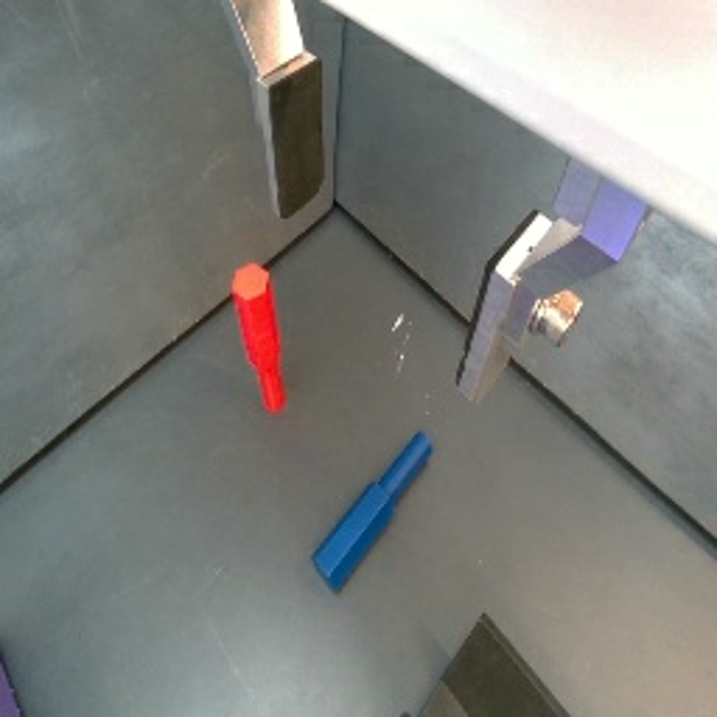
the red peg at (x=261, y=340) longest dimension: 98 millimeters
the red peg at (x=261, y=340) width (real): 21 millimeters
range to the red peg at (x=261, y=340): 279 millimeters
